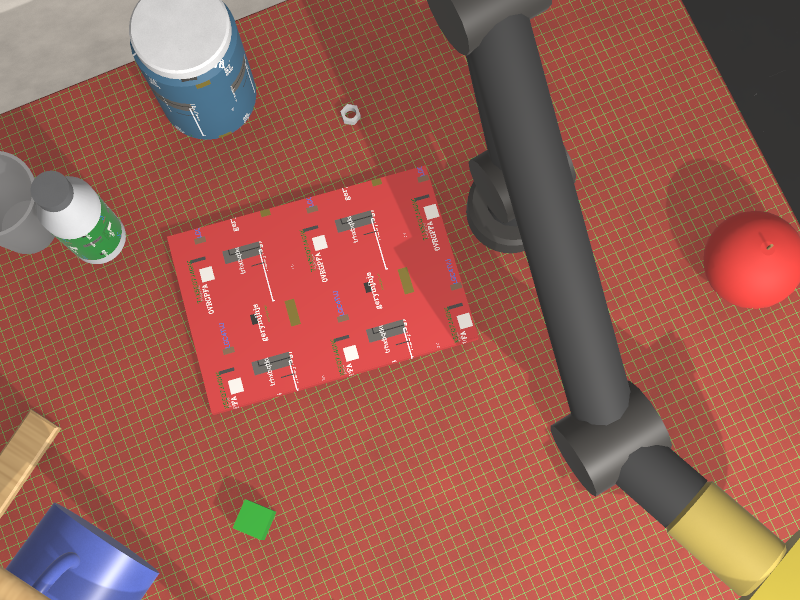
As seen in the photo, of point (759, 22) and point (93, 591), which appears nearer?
point (93, 591)

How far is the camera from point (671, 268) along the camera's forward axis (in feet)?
3.342

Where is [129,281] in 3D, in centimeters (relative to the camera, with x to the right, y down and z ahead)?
(-24.2, -1.7, 101.8)

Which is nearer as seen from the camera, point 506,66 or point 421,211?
point 506,66

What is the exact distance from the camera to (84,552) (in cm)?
76.3

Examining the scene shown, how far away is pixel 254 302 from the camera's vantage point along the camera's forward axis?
100.3 centimetres

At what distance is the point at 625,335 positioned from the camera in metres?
1.006

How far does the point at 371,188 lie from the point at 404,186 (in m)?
0.030

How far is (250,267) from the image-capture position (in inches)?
39.74

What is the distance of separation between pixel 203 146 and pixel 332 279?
0.176 m

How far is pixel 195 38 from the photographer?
0.907 metres

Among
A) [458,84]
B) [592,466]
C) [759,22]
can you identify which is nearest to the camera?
[592,466]

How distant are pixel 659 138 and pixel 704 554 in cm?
41.6

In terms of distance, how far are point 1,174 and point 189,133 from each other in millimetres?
167

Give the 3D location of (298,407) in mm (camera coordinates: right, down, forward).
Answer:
(-89, 94, 994)

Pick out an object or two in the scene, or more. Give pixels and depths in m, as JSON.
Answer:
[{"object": "bottle", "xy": [78, 217], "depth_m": 0.915}, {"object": "cube", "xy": [254, 519], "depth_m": 0.949}]

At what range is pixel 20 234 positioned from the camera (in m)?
0.948

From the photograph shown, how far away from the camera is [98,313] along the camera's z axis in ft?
3.321
